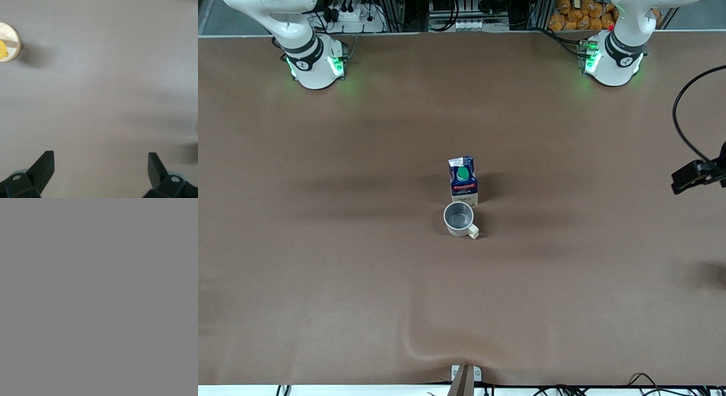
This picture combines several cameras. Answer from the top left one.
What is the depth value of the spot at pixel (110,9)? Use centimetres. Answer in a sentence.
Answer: In this image, the depth of the spot at pixel (110,9) is roughly 53.9 centimetres.
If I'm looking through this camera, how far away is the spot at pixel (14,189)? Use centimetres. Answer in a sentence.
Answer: The z-distance from the camera to the spot at pixel (14,189) is 9.5 centimetres.
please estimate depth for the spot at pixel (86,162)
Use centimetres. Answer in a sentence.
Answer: The range from the camera to the spot at pixel (86,162) is 62.4 centimetres.
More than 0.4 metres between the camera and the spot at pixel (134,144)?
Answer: yes
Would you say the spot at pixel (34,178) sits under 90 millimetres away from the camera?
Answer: no
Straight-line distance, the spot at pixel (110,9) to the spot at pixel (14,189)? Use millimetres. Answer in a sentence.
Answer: The distance of the spot at pixel (110,9) from the spot at pixel (14,189) is about 575 millimetres.
